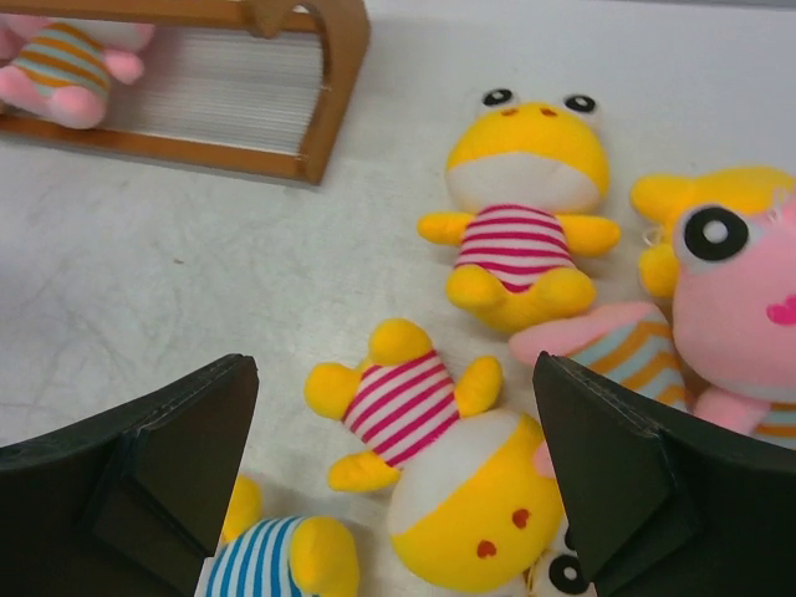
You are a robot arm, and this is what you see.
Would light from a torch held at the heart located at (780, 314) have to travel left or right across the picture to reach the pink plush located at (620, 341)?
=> left
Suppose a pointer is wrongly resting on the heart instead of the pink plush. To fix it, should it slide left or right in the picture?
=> left
